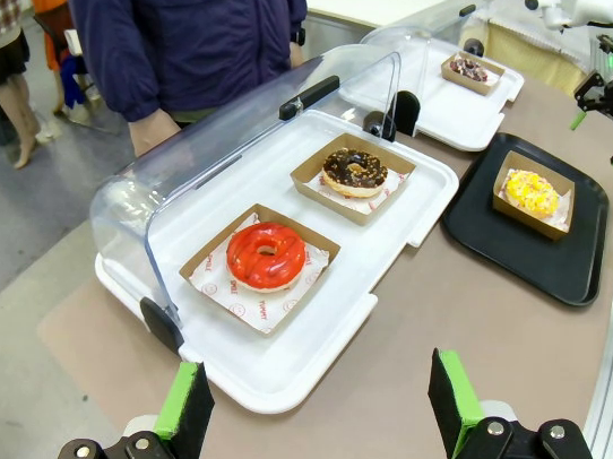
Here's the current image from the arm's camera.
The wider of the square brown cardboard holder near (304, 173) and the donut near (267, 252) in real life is the square brown cardboard holder.
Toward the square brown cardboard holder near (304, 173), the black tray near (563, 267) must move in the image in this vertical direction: up.
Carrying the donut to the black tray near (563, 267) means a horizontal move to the right in the frame.
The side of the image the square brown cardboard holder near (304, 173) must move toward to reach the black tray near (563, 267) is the right.
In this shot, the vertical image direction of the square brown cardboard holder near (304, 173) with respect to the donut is up.
